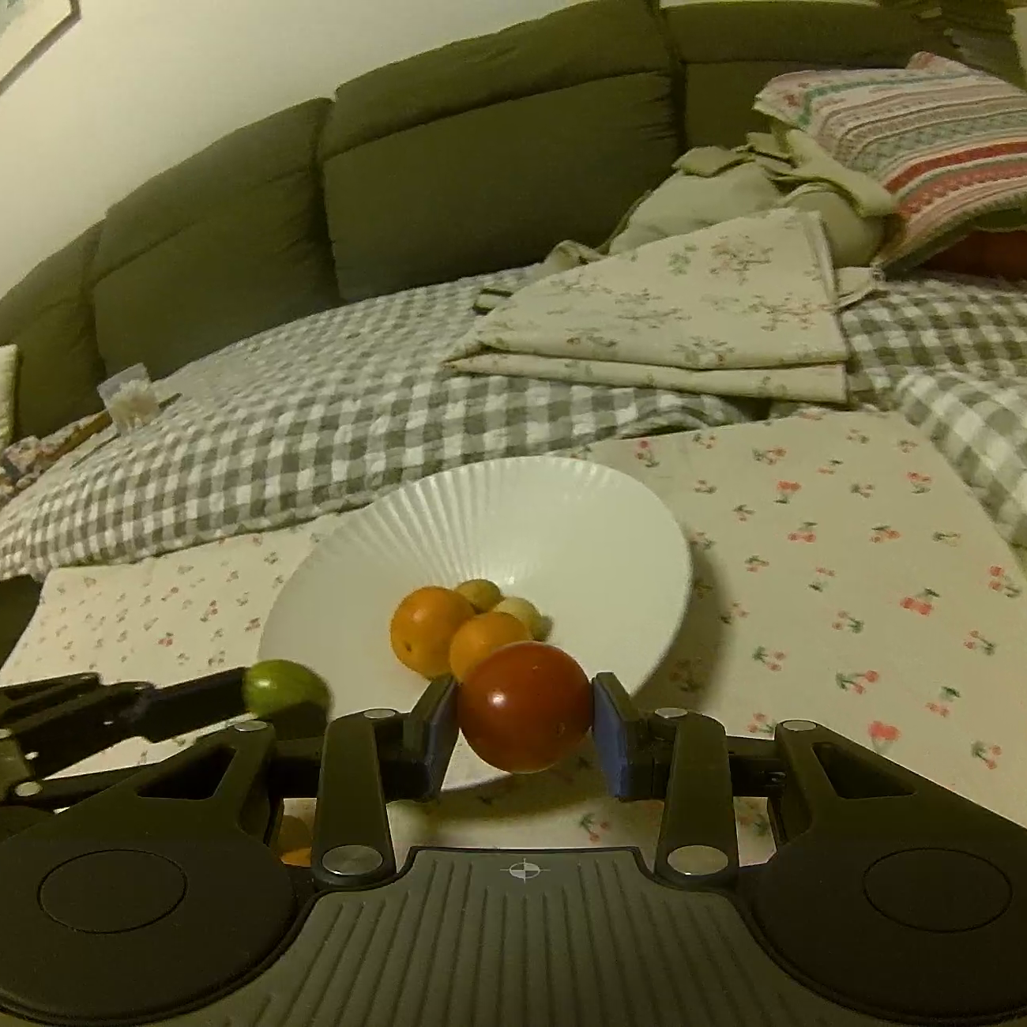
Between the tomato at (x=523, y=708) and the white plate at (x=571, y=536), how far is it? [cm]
19.2cm

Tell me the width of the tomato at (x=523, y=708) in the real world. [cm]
3.1cm

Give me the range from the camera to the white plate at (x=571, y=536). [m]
0.311m

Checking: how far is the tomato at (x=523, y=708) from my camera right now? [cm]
12.4cm

